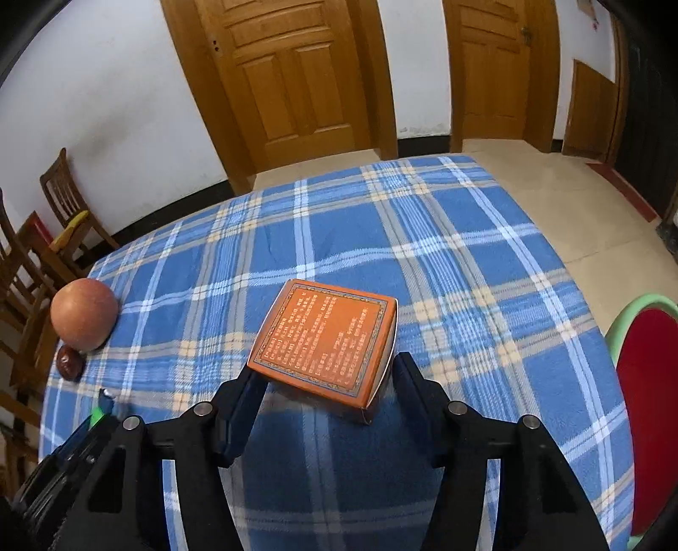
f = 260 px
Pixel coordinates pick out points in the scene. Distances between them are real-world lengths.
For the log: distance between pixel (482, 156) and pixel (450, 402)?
174.6 centimeters
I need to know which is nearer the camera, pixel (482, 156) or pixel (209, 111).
pixel (209, 111)
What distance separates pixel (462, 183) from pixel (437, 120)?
140.3 centimeters
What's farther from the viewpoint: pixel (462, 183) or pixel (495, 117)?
pixel (495, 117)
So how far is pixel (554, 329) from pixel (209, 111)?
152.0 centimeters
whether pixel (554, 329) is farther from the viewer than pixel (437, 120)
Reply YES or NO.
NO
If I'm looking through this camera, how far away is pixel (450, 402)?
7.6 centimeters
